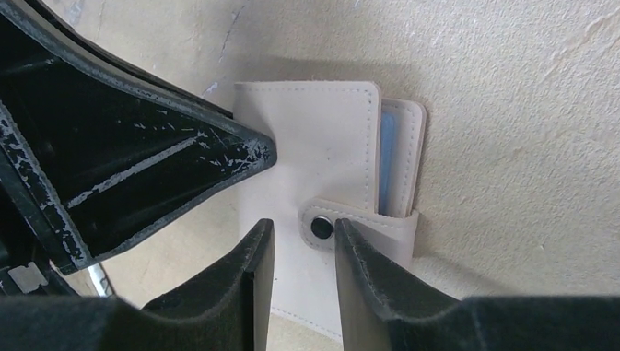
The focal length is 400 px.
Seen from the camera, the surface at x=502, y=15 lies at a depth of 12 centimeters.
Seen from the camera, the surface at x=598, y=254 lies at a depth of 12 centimeters.
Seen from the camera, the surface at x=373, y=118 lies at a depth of 14 centimeters.
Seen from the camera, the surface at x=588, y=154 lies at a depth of 12 centimeters.
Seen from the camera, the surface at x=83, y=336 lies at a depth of 3 centimeters.
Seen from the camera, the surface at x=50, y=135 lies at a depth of 12 centimeters.
